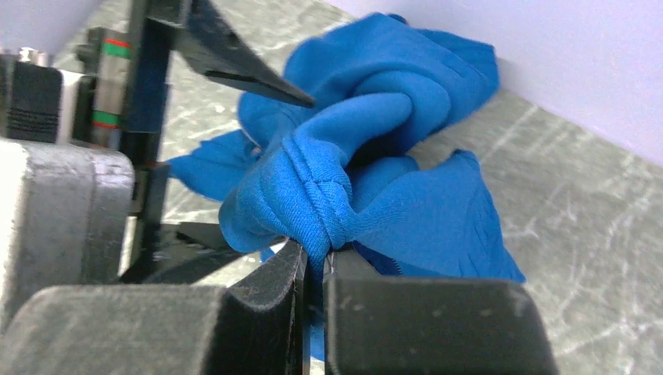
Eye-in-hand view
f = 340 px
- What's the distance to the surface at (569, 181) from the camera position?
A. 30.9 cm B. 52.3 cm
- B
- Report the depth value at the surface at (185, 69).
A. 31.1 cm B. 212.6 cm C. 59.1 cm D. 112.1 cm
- C
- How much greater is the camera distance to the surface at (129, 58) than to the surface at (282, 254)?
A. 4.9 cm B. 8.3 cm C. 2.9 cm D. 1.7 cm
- C
